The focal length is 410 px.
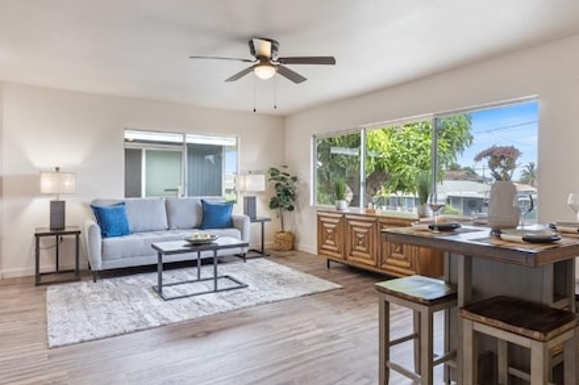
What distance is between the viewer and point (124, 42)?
3715 millimetres

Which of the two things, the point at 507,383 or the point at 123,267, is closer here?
the point at 507,383

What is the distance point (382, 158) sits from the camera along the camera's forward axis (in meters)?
5.61

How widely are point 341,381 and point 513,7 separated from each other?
9.25 feet

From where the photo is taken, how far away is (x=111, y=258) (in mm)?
5150

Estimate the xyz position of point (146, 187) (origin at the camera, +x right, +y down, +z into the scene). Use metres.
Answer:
(-2.15, -0.08, 6.38)

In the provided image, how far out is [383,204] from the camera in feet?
18.2

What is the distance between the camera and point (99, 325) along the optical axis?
11.6 feet

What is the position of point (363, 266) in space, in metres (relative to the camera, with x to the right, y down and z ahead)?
(0.93, 0.91, 5.08)

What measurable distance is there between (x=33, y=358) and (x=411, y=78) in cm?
445

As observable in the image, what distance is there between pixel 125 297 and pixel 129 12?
2755 mm

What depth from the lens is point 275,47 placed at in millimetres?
3559

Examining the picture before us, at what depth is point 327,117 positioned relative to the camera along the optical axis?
21.2ft

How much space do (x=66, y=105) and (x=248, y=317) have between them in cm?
398

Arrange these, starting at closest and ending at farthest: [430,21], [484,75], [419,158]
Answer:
1. [430,21]
2. [484,75]
3. [419,158]

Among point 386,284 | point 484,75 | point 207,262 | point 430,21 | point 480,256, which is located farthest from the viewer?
point 207,262

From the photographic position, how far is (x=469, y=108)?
14.1ft

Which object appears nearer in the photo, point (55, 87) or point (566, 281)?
point (566, 281)

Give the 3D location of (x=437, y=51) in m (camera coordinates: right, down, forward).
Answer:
(1.41, -1.33, 3.83)

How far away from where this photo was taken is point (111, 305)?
4072 mm

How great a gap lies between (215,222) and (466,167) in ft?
11.8

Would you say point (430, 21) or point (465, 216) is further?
point (465, 216)

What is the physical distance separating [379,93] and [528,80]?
80.1 inches
